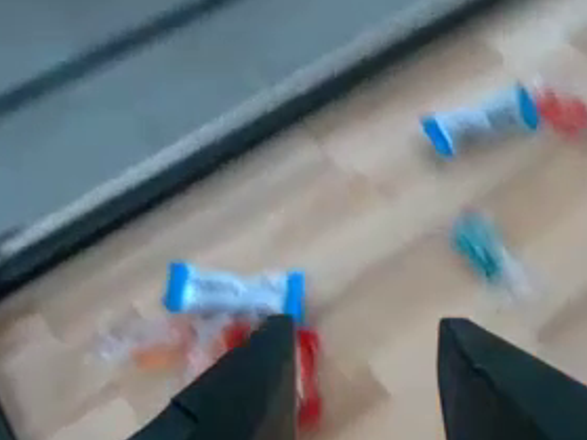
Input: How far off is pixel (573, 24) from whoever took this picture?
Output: 56.7 centimeters
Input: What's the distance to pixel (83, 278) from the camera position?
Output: 47.4 centimeters
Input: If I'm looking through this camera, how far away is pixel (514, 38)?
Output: 56.3 centimeters
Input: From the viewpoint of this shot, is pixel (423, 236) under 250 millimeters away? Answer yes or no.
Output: no
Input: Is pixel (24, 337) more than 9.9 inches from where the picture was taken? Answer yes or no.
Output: yes
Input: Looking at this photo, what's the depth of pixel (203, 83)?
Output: 170.1 centimeters
